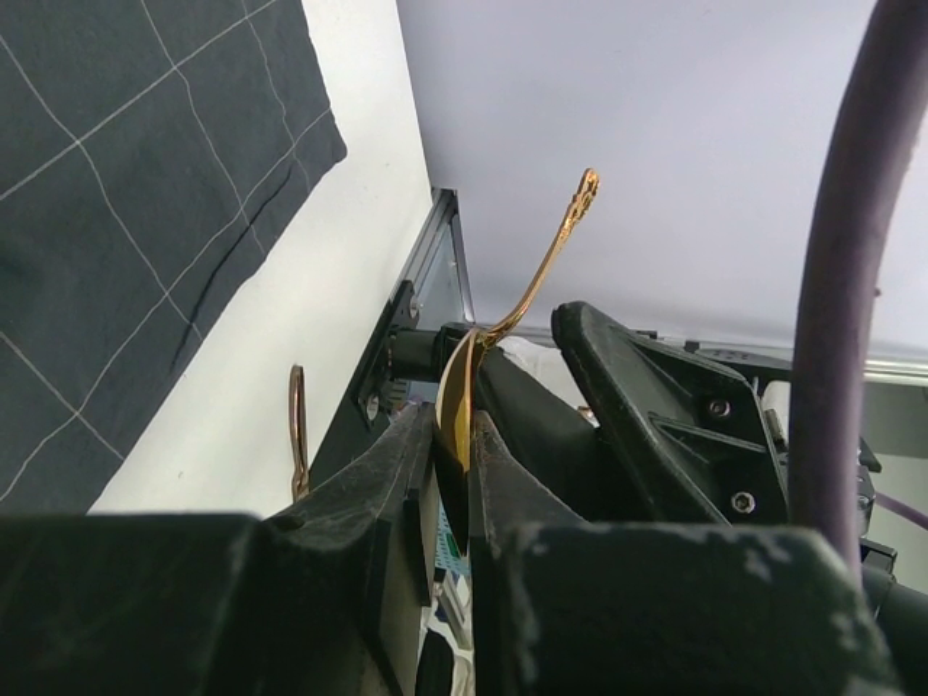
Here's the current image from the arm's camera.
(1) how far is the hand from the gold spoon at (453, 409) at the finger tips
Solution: 2.5cm
